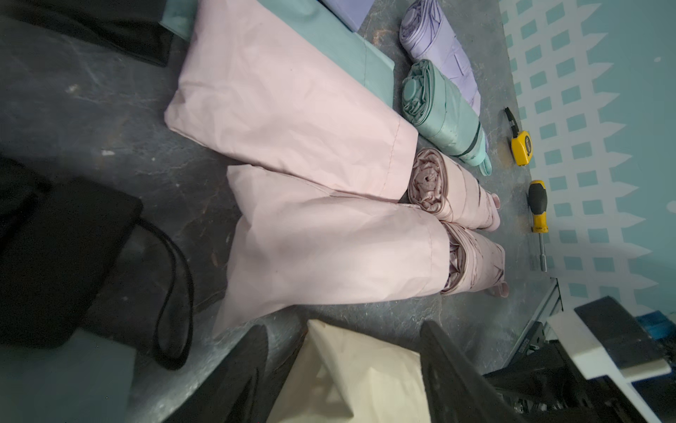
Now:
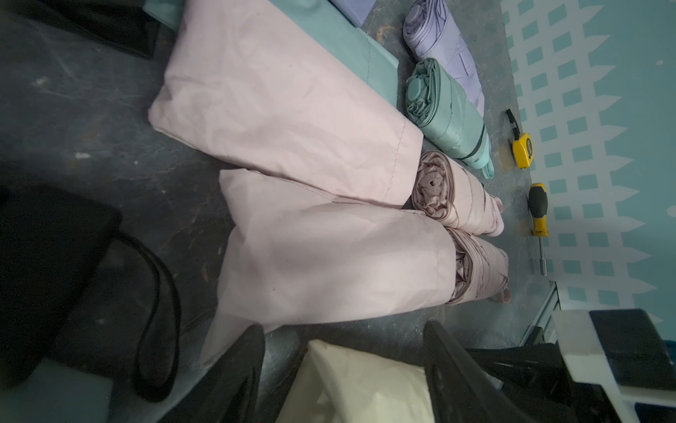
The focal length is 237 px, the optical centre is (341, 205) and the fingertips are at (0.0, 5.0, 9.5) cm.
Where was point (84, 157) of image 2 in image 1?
[109, 154]
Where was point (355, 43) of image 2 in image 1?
[352, 47]
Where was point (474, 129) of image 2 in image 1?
[469, 127]
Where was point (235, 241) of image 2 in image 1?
[242, 229]
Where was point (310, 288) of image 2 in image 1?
[309, 272]
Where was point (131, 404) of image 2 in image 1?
[151, 371]
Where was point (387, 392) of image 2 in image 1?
[381, 368]
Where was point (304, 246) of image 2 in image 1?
[304, 235]
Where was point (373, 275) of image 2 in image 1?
[368, 262]
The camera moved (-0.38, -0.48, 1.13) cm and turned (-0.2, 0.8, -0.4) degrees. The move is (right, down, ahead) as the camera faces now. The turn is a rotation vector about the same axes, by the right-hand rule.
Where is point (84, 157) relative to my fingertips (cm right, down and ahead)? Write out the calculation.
In image 1: (109, 154)
Lens distortion: small
With the camera's turn undone = (109, 154) rotated by (0.2, -0.8, 0.4) degrees = (103, 151)
Parallax in x = 103 - 84 = 19 px
Pixels from centre = 103 - 341 = -238 px
Depth = (focal length * move right - pixels from centre * move ahead) / parallax = (237 * (-0.38) - (-238) * 1.13) / 19 = (-90.06 - (-268.94)) / 19 = 178.88 / 19 = 9.4 cm
Right of the camera = (x - centre x) * depth / focal length = (84 - 341) * 9.4 / 237 = -10.2 cm
Down from the camera = (y - centre y) * depth / focal length = (157 - 205) * 9.4 / 237 = -1.9 cm
From the fingertips = (right, down, depth) - fingertips = (-10.2, -1.9, 9.4) - (0.0, 5.0, 9.5) = (-10.2, -6.9, -0.1) cm
Between the fingers? no
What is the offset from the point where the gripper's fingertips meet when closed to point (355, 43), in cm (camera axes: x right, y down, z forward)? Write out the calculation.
In image 1: (352, 47)
Lens distortion: small
With the camera's turn undone = (352, 47) rotated by (0.2, -0.8, 0.4) degrees = (350, 46)
Parallax in x = 350 - 355 = -5 px, too small to triangulate
Depth by eye ≈ 19.3 cm
Right of the camera ≈ 1.2 cm
Down from the camera ≈ -12.4 cm
From the fingertips = (right, down, depth) - fingertips = (1.2, -12.4, 19.3) - (0.0, 5.0, 9.5) = (1.2, -17.4, 9.8) cm
Between the fingers? no
